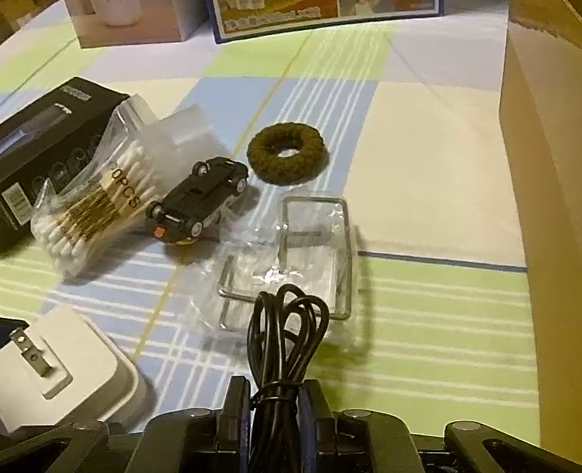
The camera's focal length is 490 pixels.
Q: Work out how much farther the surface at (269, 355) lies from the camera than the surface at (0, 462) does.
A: Roughly 0.078 metres
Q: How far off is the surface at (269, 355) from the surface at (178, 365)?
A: Roughly 0.088 metres
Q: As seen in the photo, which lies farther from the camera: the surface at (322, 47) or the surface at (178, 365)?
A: The surface at (322, 47)
